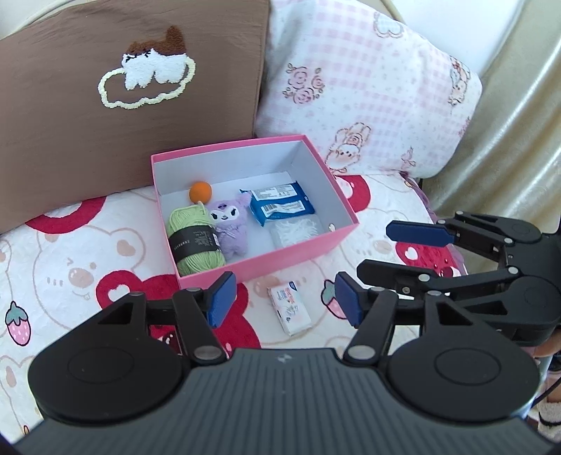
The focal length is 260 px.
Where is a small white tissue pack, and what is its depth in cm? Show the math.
Position in the image: (289, 309)
Endpoints: (276, 314), (303, 302)
Size in pixels = sqrt((303 - 276)^2 + (314 - 302)^2) = 30 px
Actual size ≈ 4.7 cm
Distance = focal length * actual size / size in pixels = 260 * 4.7 / 30 = 40.7 cm
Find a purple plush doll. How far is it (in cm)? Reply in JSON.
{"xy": [231, 224], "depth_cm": 42.3}
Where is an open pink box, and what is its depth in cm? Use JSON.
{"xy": [280, 255], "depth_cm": 36.8}
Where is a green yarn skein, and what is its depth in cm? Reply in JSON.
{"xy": [195, 241], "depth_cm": 35.0}
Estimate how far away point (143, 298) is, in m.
0.087
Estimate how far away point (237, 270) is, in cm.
34.0
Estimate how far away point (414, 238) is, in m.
0.201
